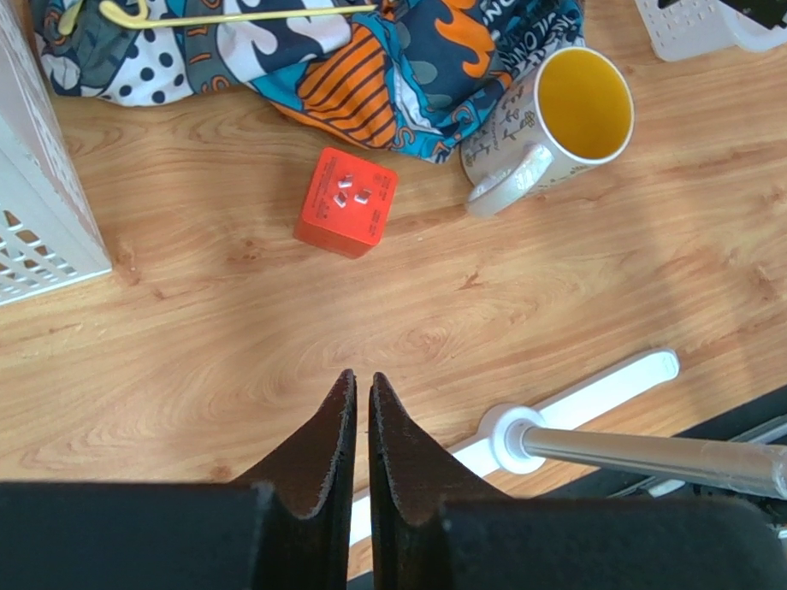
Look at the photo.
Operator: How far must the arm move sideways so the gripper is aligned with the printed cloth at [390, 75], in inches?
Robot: right by 0.6 in
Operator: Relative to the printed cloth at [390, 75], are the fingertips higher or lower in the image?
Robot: lower
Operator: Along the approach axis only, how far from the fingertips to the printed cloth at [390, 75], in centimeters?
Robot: approximately 32.8 cm
